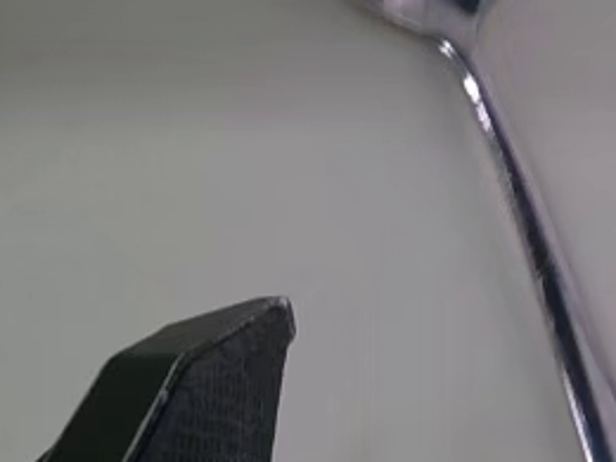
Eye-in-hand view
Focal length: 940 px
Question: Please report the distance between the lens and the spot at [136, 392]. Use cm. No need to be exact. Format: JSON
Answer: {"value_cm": 8}

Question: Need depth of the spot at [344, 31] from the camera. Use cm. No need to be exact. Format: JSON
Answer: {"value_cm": 17}

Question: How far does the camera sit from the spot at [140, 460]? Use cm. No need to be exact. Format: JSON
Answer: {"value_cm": 7}

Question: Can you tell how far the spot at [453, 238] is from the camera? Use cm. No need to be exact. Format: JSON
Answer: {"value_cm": 17}

